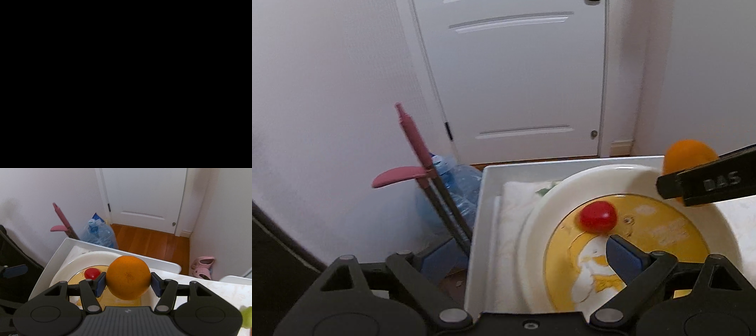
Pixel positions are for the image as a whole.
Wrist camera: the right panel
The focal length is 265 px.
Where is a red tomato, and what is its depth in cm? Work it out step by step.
Position in the image: (597, 217)
Endpoints: (577, 218), (618, 218)
Size in the image = 618 - 577 = 41 px
Physical size ≈ 3.8 cm
Distance from the camera = focal length * physical size / size in the image = 265 * 3.8 / 41 = 24.6 cm
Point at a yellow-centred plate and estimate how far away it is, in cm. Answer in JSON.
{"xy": [606, 178], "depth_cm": 26.0}
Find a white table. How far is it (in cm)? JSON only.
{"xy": [747, 217], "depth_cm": 23.8}
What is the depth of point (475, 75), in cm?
106.1
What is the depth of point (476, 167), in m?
1.435
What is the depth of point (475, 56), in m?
0.995
